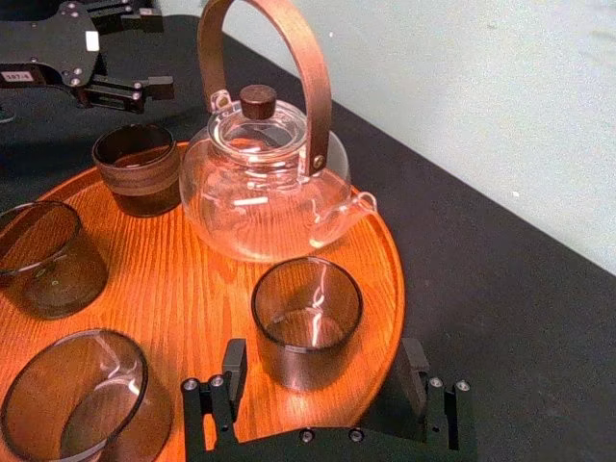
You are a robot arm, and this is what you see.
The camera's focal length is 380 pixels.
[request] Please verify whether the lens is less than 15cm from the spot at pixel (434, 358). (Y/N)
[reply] N
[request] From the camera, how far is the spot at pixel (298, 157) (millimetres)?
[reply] 268mm
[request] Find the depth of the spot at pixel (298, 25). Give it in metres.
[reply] 0.213m
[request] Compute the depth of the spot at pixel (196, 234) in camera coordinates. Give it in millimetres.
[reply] 339mm
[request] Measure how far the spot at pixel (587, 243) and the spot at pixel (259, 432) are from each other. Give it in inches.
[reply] 12.5in
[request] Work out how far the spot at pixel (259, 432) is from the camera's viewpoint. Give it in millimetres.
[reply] 226mm
